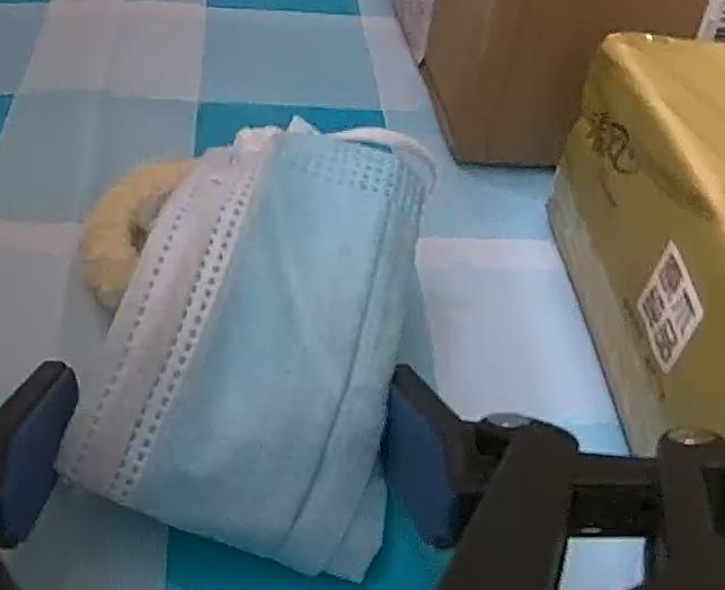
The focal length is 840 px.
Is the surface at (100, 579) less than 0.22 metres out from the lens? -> Yes.
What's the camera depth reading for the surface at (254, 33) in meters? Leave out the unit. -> 0.270
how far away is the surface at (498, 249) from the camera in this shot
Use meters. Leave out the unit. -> 0.216
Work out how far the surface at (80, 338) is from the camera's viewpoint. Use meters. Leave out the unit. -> 0.177
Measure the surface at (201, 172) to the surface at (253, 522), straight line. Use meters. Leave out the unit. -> 0.062
